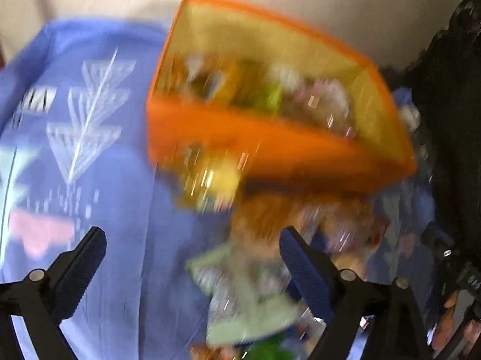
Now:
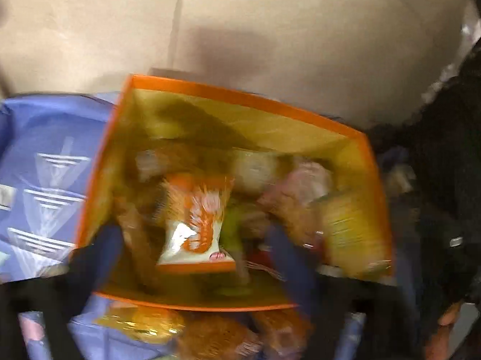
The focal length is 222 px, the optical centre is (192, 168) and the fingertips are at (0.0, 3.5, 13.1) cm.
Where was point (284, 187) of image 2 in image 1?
[312, 90]
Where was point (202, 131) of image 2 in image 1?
[242, 47]
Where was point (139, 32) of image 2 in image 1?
out of view
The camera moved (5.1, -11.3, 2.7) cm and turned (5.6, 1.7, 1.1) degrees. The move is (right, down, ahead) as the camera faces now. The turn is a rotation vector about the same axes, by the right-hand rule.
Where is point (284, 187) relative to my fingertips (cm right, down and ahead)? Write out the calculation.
Match in image 1: (312, 90)
Lens distortion: too large to triangulate
Depth by eye ≈ 26.4 cm
Right of the camera ≈ 11.7 cm
Down from the camera ≈ 2.4 cm
Offset = (right, down, depth) - fingertips = (11.7, 2.4, 26.4) - (0.0, 3.5, 13.1) = (11.7, -1.1, 13.3) cm
Would closing now pinch that exact spot? no
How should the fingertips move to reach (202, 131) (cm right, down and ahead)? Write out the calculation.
Match in image 1: (242, 47)
Lens distortion: too large to triangulate
Depth by eye ≈ 30.0 cm
Right of the camera ≈ 1.5 cm
Down from the camera ≈ -5.1 cm
Offset = (right, down, depth) - fingertips = (1.5, -5.1, 30.0) - (0.0, 3.5, 13.1) = (1.5, -8.6, 16.9) cm
Would closing now pinch that exact spot? no
